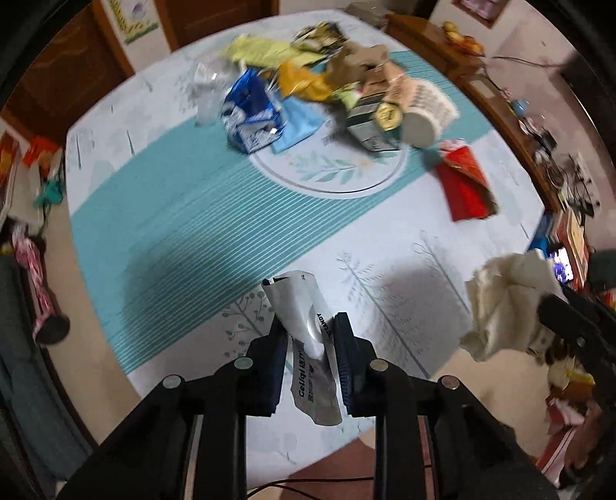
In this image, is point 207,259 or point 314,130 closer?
point 207,259

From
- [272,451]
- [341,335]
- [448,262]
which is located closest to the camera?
[341,335]

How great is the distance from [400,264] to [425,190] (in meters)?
0.073

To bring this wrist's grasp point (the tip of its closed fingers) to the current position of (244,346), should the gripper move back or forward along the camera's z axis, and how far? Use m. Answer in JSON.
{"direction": "forward", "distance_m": 0.022}

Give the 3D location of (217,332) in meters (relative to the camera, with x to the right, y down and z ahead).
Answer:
(-0.063, 0.051, 0.153)

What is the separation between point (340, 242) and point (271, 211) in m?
0.055

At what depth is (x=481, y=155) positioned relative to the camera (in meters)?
0.199

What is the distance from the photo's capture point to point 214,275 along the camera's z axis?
0.160 m

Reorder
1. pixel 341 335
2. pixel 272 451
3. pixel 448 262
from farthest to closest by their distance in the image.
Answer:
1. pixel 448 262
2. pixel 272 451
3. pixel 341 335

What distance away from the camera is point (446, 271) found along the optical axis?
0.171 meters

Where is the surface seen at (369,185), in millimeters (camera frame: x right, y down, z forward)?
(50, -60, 179)

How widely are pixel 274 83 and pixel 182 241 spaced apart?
17.7 cm

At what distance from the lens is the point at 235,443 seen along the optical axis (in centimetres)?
4.5

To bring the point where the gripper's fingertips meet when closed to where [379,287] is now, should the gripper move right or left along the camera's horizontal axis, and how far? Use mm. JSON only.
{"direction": "right", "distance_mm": 53}

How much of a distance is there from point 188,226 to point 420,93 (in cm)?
21.8

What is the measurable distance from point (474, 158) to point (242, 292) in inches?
8.64

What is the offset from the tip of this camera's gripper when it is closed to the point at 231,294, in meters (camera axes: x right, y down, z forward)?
(-0.052, -0.010, 0.028)

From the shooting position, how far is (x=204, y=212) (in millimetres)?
167

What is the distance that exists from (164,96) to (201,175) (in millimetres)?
145

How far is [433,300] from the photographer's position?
166 mm

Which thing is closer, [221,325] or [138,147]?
[221,325]

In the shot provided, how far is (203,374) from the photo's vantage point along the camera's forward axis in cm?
14.8

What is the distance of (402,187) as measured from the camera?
0.181 metres

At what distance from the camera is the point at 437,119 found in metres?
0.140

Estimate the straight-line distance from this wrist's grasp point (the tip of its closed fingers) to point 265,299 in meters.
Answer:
0.041

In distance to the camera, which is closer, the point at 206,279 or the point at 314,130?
the point at 206,279

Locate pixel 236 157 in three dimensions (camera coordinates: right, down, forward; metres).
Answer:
(-0.058, -0.084, 0.176)
